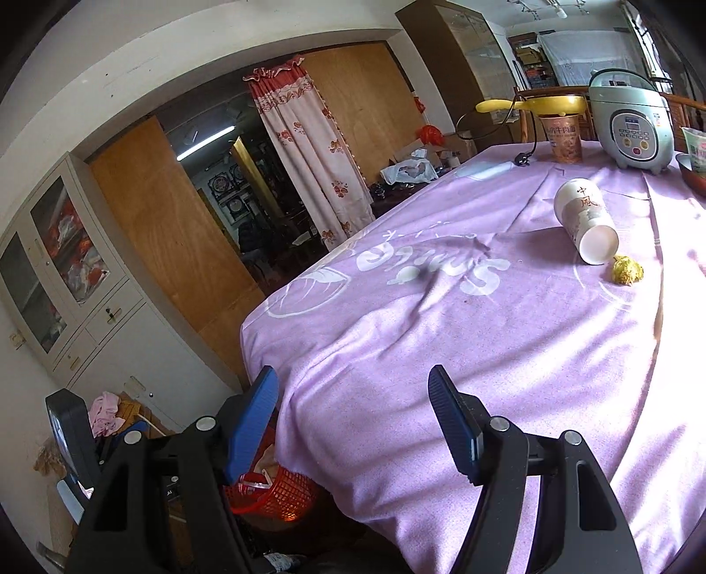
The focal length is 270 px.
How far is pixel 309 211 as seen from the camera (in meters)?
1.899

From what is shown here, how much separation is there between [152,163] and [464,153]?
2374 millimetres

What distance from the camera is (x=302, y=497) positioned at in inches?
17.65

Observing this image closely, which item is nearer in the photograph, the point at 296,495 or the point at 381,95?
the point at 296,495

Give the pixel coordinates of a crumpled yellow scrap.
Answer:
(626,270)

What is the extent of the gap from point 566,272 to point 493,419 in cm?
23.6

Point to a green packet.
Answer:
(694, 149)

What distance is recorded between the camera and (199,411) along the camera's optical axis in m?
1.307

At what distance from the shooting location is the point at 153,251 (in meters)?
1.318

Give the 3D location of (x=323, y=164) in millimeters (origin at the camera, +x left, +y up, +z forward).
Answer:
(222, 982, 1770)

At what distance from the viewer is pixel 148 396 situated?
1.107m

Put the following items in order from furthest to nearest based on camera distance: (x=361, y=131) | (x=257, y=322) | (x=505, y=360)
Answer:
(x=361, y=131) > (x=257, y=322) > (x=505, y=360)

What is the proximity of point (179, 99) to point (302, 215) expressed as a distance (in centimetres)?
216.3

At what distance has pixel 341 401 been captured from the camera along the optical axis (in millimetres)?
220

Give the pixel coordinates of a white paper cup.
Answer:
(584, 223)

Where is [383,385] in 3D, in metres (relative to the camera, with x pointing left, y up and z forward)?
(-0.024, -0.071, 0.220)

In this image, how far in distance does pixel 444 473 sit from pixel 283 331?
0.895ft

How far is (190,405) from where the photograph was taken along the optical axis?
4.176ft

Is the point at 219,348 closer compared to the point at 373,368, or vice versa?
the point at 373,368

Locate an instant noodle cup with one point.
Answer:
(563, 139)

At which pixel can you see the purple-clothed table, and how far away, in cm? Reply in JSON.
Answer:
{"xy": [441, 331], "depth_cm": 24.5}

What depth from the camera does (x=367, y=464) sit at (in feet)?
0.531

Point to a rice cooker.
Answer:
(631, 128)
